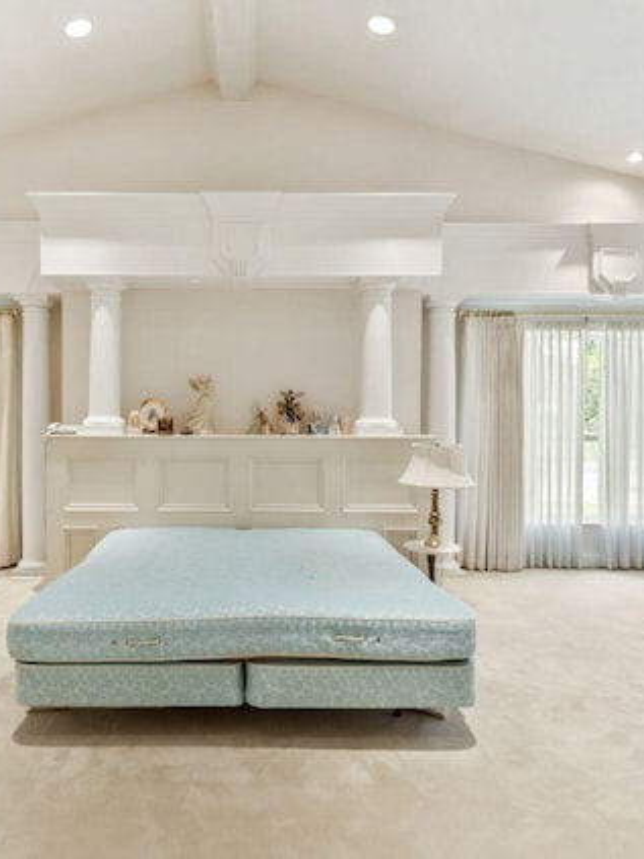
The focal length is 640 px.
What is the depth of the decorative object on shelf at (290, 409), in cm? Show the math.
Opposite edges: (290, 389), (290, 434)
Real size ≈ 32.6 cm
Apparent size = 434 - 389 = 45 px
Distance from the camera = focal length × real size / apparent size = 640 × 32.6 / 45 = 463.6 cm
